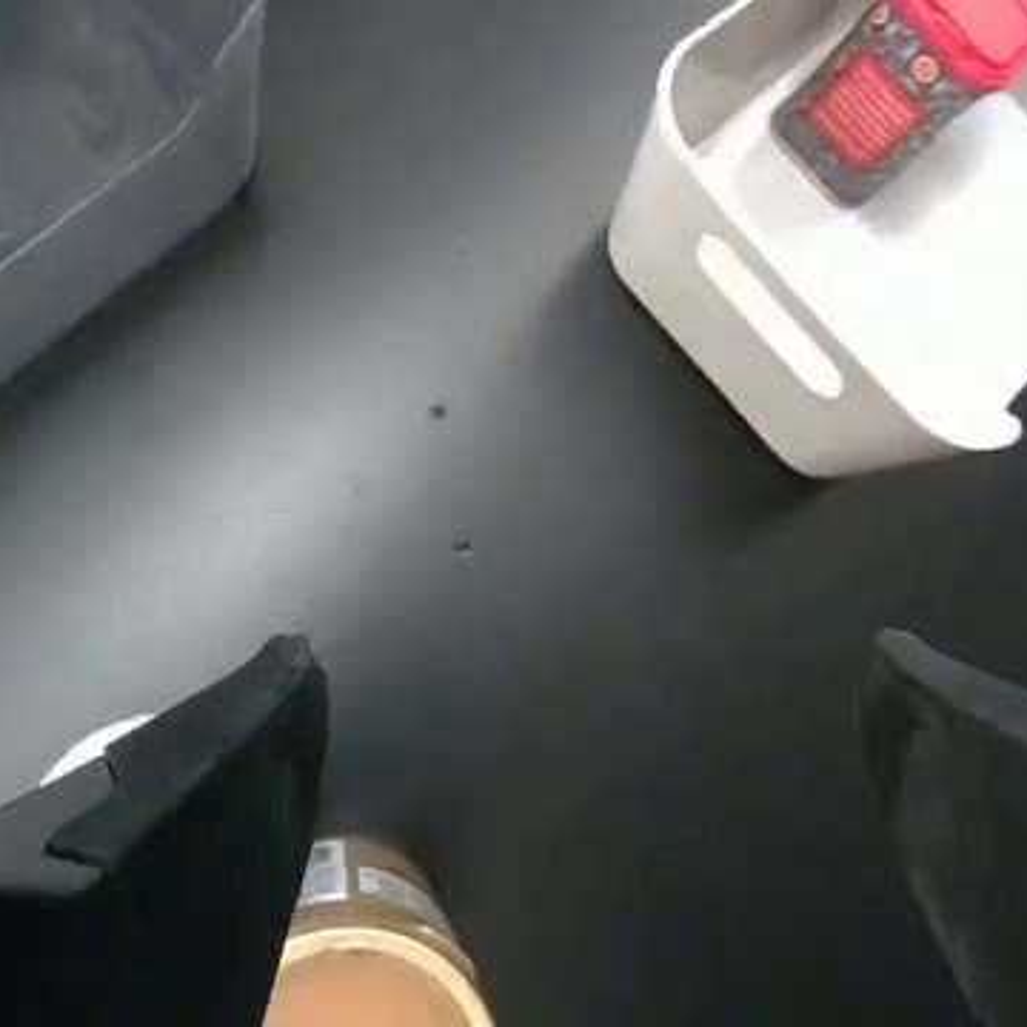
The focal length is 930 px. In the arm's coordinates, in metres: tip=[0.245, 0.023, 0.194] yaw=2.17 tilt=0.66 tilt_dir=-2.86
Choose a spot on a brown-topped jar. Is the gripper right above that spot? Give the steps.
Brown-topped jar: pixel (369, 928)
Where the gripper would land: (398, 742)
Error right in the image ≈ -0.017 m
Error up in the image ≈ -0.038 m
Image right, in the arm's axes = (cos(yaw), sin(yaw)) = (cos(2.17), sin(2.17)) = (-0.564, 0.826)
Image up, in the arm's axes = (-sin(yaw), cos(yaw)) = (-0.826, -0.564)
Move = error right × image right + error up × image up = -0.017 × (-0.564, 0.826) + (-0.038) × (-0.826, -0.564) = (0.041, 0.007) m
New position = tip + move = (0.245, 0.023) + (0.041, 0.007) = (0.286, 0.030) m
Distance to move = √(0.041² + 0.007²) = 0.042 m
Lined up (within 0.02 m)? 0.042 ≥ 0.02, so no
